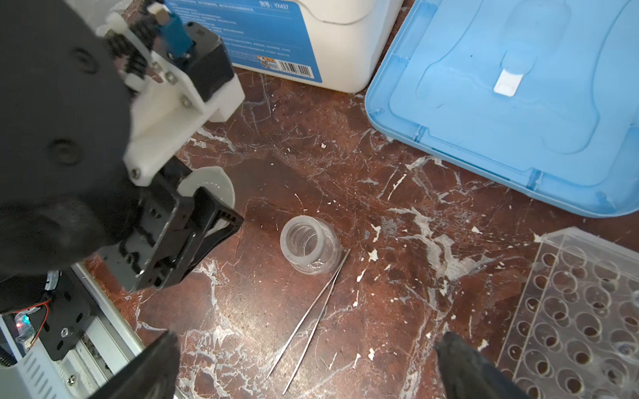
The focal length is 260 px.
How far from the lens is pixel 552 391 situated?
0.207m

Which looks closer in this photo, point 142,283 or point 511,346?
point 142,283

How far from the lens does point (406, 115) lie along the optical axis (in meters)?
0.283

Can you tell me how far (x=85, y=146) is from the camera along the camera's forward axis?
0.219 feet

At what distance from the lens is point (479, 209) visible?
25.1 cm

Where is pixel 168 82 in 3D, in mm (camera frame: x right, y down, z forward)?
(-90, -66, 148)

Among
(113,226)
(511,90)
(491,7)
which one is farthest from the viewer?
(491,7)

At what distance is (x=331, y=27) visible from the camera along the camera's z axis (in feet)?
0.708

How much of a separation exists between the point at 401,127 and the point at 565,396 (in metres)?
0.242

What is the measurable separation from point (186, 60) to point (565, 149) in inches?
12.42

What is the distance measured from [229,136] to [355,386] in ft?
0.961

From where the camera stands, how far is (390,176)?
27.6 cm

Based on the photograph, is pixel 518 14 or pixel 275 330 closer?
pixel 275 330

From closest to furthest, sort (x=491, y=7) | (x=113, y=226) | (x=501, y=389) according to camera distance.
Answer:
(x=501, y=389) → (x=113, y=226) → (x=491, y=7)

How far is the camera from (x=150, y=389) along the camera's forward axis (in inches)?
2.95

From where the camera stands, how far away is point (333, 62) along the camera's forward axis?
0.855ft

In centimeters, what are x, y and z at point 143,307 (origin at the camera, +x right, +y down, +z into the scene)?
(-20.7, 11.8, 29.3)

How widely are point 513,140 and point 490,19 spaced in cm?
13.8

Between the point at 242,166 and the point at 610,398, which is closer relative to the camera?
the point at 610,398

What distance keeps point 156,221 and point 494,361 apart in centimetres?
27.2

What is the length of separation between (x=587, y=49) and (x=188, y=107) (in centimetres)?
36.6

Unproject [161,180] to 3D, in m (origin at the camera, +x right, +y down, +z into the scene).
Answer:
(-0.093, -0.010, 0.146)

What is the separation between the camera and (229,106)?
17.4 centimetres
